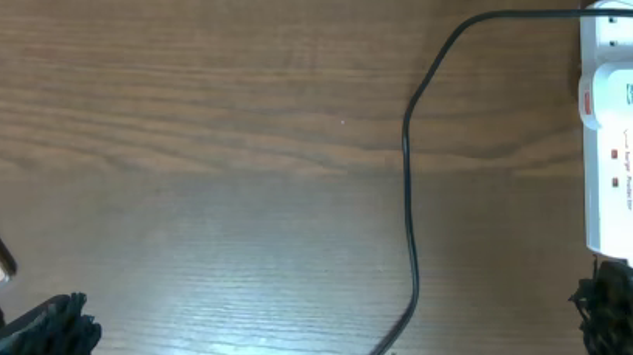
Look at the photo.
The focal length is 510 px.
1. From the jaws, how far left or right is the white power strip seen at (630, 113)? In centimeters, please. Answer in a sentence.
The side offset from the fingertips to the white power strip seen at (630, 113) works out to 22.6 cm right.
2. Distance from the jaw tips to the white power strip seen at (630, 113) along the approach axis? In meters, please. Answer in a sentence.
To be level with the white power strip seen at (630, 113), the gripper must still advance 0.268 m.
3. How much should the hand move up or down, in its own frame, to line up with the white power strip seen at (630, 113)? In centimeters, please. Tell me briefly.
You'd move 6.5 cm down.
